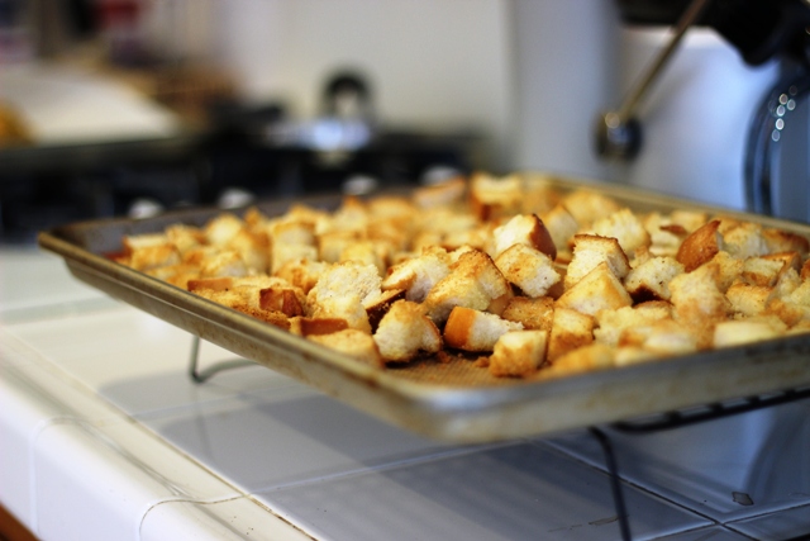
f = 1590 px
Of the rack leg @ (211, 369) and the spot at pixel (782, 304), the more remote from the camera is the rack leg @ (211, 369).
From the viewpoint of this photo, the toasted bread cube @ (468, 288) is seventy-one centimetres away.
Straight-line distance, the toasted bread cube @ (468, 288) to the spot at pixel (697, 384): fifteen centimetres.
